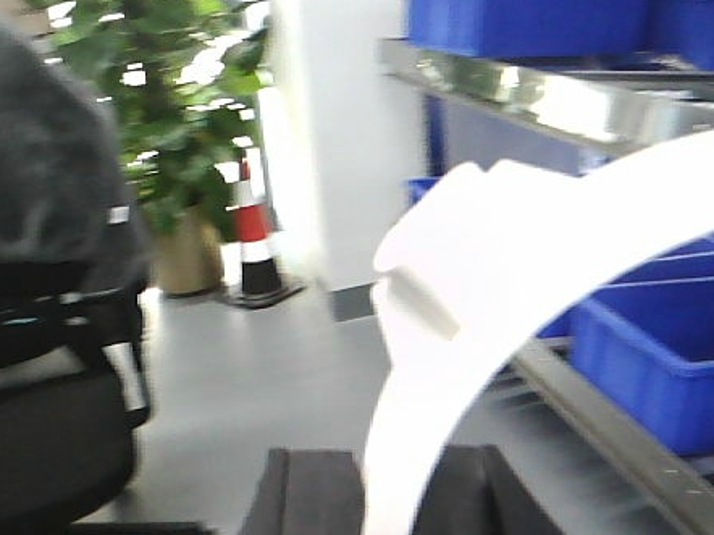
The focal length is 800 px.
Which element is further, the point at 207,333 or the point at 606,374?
the point at 207,333

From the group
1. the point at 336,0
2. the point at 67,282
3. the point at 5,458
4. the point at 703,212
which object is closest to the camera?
the point at 703,212

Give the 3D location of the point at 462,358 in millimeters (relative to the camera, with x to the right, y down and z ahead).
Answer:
(12, 10, 92)

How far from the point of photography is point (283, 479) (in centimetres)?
9.9

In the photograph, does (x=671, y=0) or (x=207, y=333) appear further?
(x=207, y=333)

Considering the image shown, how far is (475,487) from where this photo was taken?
96 millimetres

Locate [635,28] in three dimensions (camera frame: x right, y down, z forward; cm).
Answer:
(54.9, -47.2, 158.7)

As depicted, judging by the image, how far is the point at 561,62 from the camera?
5.259 ft

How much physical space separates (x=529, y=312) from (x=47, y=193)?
5.190ft

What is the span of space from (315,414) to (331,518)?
2.01 metres

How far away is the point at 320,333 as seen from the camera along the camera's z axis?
8.126ft

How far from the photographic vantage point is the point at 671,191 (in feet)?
0.29

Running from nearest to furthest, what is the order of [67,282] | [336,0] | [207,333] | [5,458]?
[5,458] → [67,282] → [336,0] → [207,333]

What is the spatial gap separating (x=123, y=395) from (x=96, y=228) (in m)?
0.33

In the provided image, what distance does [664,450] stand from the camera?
1.24m

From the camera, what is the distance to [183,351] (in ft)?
8.14

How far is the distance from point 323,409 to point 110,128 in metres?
0.92

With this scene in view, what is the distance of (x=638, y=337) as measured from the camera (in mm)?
1247

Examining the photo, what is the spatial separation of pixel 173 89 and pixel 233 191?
0.35 m

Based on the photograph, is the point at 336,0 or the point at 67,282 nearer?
the point at 67,282

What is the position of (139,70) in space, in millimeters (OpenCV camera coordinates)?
(-622, -565, 2348)

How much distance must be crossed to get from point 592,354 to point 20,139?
112.1 centimetres

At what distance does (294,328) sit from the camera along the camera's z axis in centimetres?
253.3
